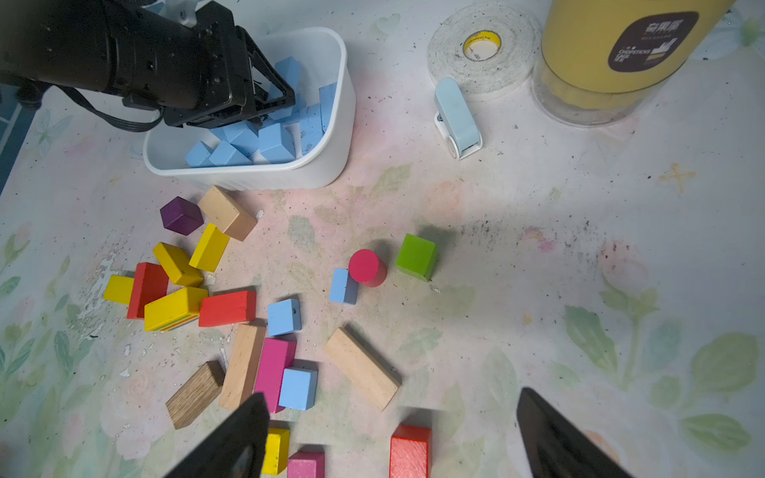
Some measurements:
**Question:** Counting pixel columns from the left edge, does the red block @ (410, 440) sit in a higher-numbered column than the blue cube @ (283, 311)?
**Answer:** yes

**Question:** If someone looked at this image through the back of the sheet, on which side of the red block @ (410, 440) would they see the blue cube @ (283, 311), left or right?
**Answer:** right

